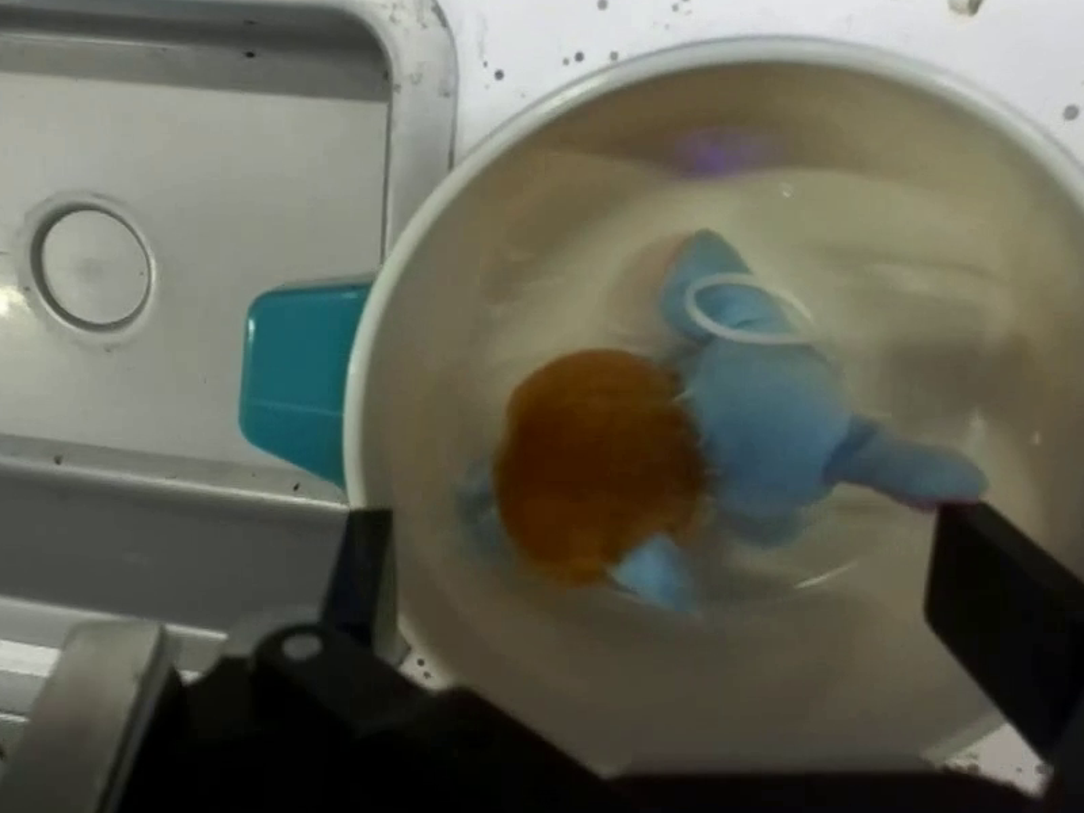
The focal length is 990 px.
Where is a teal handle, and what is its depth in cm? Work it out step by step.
Position in the image: (305, 316)
Opposite edges: (287, 461), (310, 285)
Size in the image = √((310 − 287)² + (461 − 285)²) = 177 px
Physical size ≈ 3.1 cm
Depth = focal length × physical size / size in the image = 990 × 3.1 / 177 = 17.3 cm
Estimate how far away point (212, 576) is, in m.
0.29
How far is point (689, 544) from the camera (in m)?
0.19
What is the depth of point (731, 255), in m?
0.18
